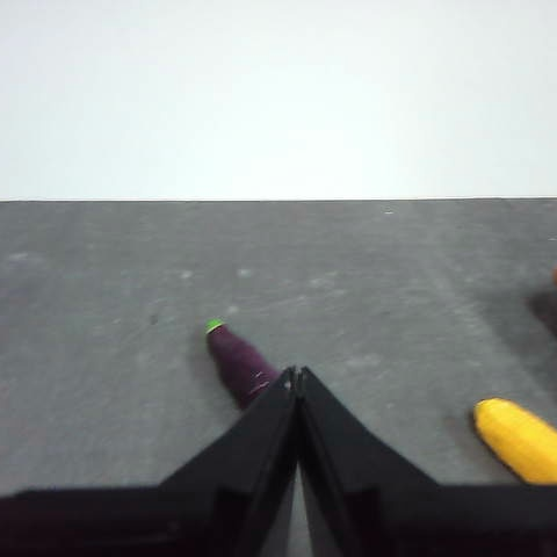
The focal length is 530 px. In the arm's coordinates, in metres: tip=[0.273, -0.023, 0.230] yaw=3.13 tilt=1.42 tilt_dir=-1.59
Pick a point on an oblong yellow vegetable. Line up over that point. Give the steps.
Oblong yellow vegetable: at (541, 455)
Going straight down, the gripper lands: below the picture
Error right in the picture ≈ 0.179 m
Error up in the picture ≈ 0.154 m
Picture right, in the arm's axes = (cos(yaw), sin(yaw)) = (cos(3.13), sin(3.13)) = (-1.000, 0.012)
Picture up, in the arm's axes = (-sin(yaw), cos(yaw)) = (-0.012, -1.000)
Move = error right · picture right + error up · picture up = 0.179 · (-1.000, 0.012) + 0.154 · (-0.012, -1.000) = (-0.181, -0.152) m
New position = tip + move = (0.273, -0.023) + (-0.181, -0.152) = (0.092, -0.175) m
Length of the move = √((-0.181)² + (-0.152)²) = 0.236 m
Lined up before moving (within 0.02 m)? 0.236 ≥ 0.02, so no
